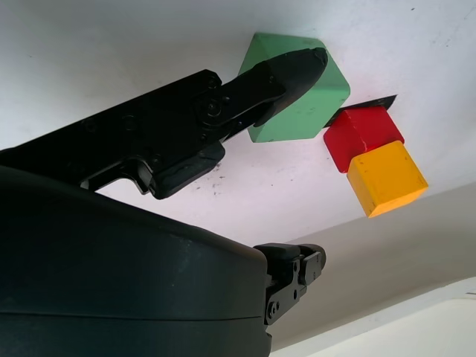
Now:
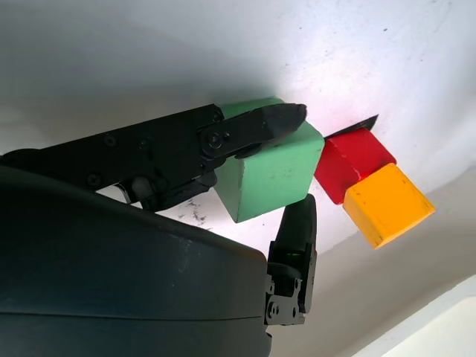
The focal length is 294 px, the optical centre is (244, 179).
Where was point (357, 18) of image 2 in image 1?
out of view
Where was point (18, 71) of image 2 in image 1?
out of view
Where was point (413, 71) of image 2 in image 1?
[437, 56]
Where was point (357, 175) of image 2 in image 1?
[364, 146]
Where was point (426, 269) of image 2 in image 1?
[423, 265]
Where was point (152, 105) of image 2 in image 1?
[193, 46]
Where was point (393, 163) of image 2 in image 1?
[401, 141]
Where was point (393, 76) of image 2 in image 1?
[415, 58]
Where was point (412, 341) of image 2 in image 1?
[394, 325]
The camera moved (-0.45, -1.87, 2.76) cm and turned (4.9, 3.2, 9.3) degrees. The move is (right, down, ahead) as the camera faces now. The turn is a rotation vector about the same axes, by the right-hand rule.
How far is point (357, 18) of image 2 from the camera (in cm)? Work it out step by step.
In image 1: out of view, so can't triangulate
Depth by eye: about 15.7 cm
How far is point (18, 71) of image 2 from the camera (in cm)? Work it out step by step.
In image 1: out of view, so can't triangulate
Depth by eye: about 10.0 cm
